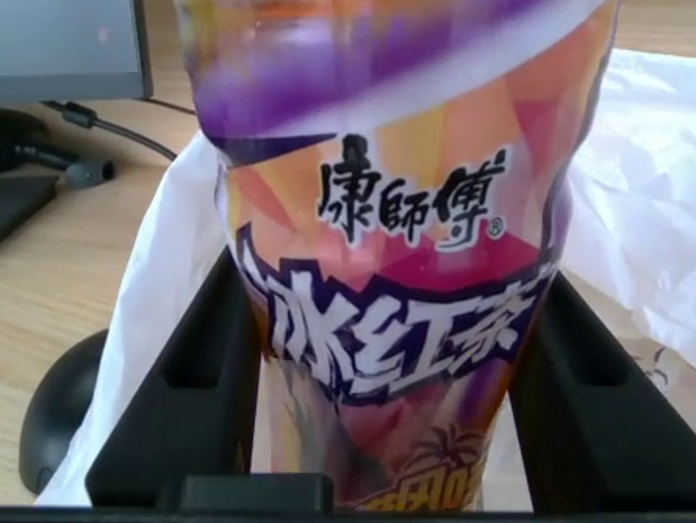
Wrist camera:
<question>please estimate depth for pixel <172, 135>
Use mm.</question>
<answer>456</answer>
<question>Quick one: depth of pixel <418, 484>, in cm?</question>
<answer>10.0</answer>
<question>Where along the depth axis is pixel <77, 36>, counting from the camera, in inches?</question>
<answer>12.1</answer>
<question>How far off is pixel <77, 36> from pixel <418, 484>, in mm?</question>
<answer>327</answer>
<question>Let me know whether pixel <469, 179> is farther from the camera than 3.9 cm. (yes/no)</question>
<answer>Yes</answer>
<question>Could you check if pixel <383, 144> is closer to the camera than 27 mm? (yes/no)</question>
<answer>No</answer>
